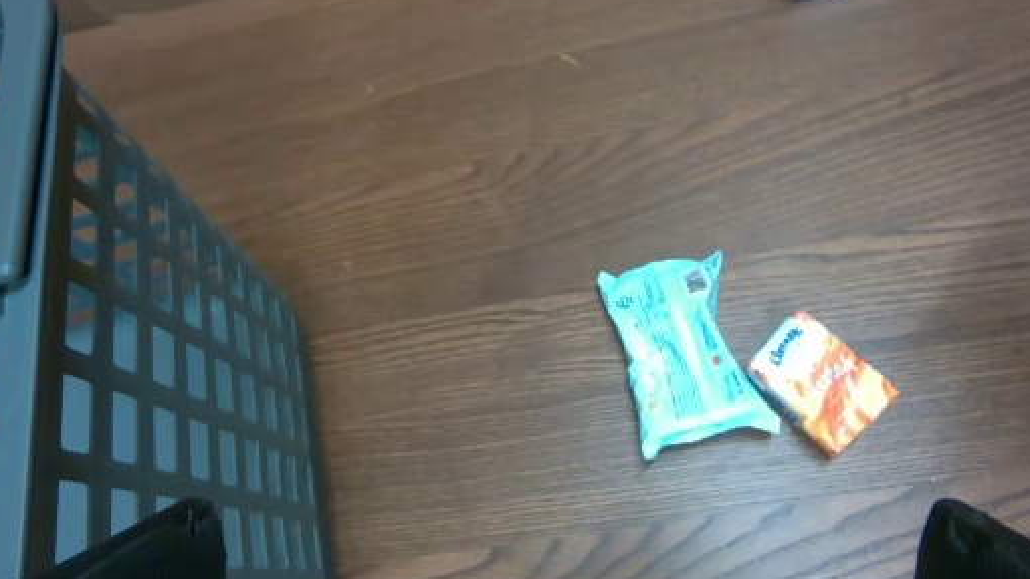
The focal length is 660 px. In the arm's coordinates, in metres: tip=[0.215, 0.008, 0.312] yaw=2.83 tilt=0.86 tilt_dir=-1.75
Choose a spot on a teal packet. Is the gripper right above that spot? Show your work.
Teal packet: pixel (699, 400)
Spot straight below the gripper: (634, 564)
Error right in the image ≈ 0.043 m
Error up in the image ≈ 0.092 m
Image right, in the arm's axes = (cos(yaw), sin(yaw)) = (cos(2.83), sin(2.83)) = (-0.952, 0.307)
Image up, in the arm's axes = (-sin(yaw), cos(yaw)) = (-0.307, -0.952)
Move = error right × image right + error up × image up = 0.043 × (-0.952, 0.307) + 0.092 × (-0.307, -0.952) = (-0.069, -0.074) m
New position = tip + move = (0.215, 0.008) + (-0.069, -0.074) = (0.146, -0.066) m
Distance to move = √((-0.069)² + (-0.074)²) = 0.101 m
Lined up (within 0.02 m)? 0.101 ≥ 0.02, so no
